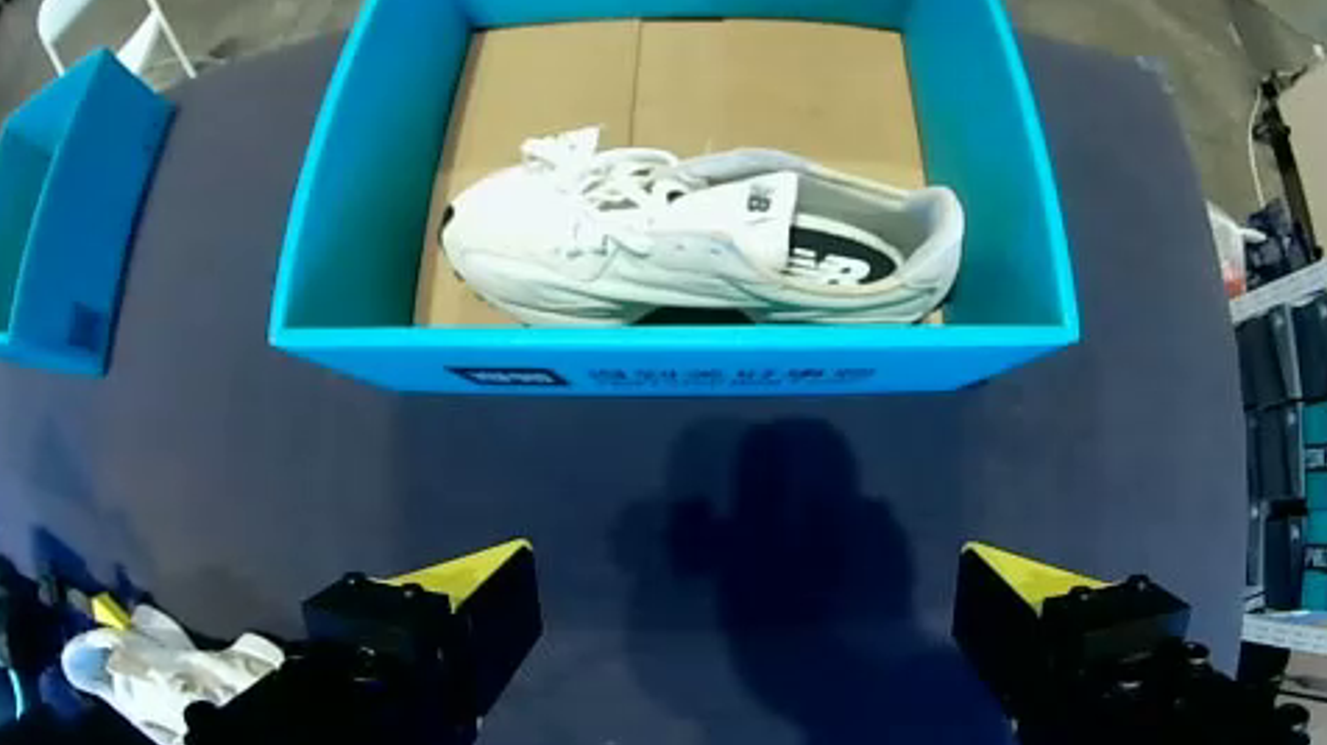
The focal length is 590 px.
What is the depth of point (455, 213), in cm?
30.2
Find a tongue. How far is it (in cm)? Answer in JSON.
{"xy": [745, 210], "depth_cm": 26.5}
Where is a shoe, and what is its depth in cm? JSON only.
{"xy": [578, 238], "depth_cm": 27.9}
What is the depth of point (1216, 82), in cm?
155.9
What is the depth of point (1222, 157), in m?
1.457
